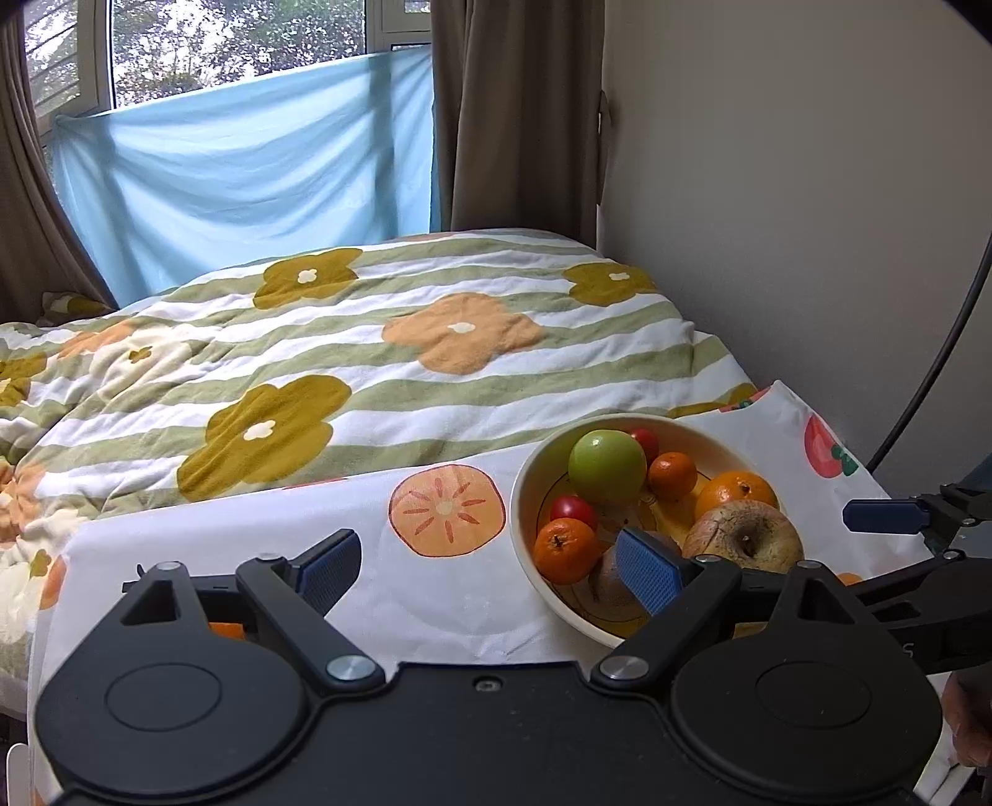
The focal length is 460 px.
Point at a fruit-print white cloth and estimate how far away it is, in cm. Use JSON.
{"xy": [470, 608], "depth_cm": 27.0}
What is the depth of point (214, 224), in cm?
119.5
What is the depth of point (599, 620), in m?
0.248
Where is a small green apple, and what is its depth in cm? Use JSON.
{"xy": [607, 469], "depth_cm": 29.6}
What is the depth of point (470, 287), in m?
0.978
